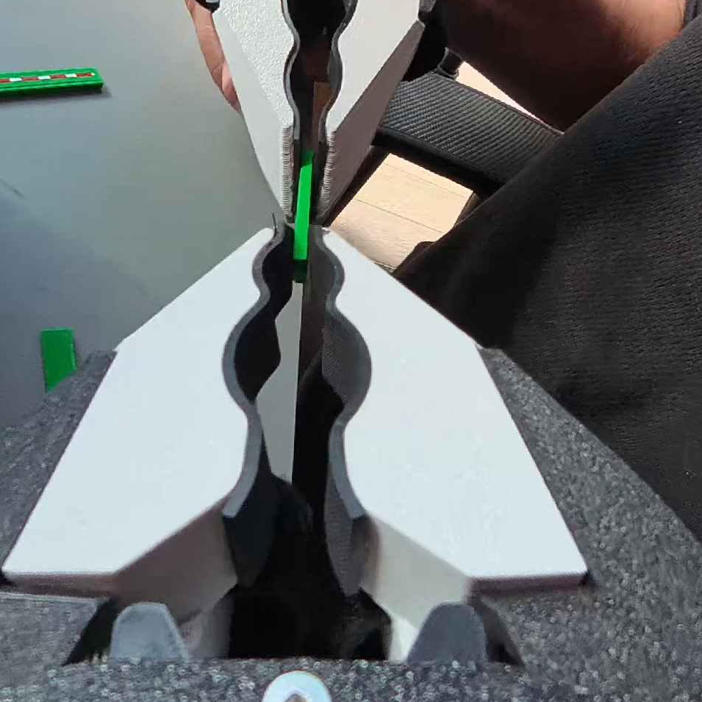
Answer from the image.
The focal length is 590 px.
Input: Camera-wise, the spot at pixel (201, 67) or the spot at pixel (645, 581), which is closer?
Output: The spot at pixel (645, 581) is nearer.
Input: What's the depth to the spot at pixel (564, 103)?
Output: The spot at pixel (564, 103) sits about 340 mm away.
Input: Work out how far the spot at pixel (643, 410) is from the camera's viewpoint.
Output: That's 196 mm.
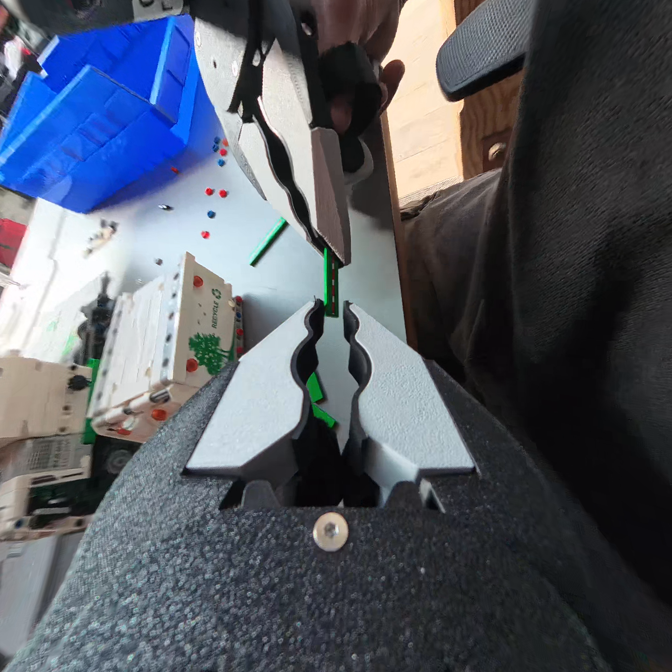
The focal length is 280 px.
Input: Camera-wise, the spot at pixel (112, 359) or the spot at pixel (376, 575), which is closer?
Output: The spot at pixel (376, 575) is nearer.
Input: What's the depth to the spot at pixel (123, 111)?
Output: The spot at pixel (123, 111) sits about 306 mm away.
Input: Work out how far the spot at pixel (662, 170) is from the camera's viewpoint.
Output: That's 86 mm.
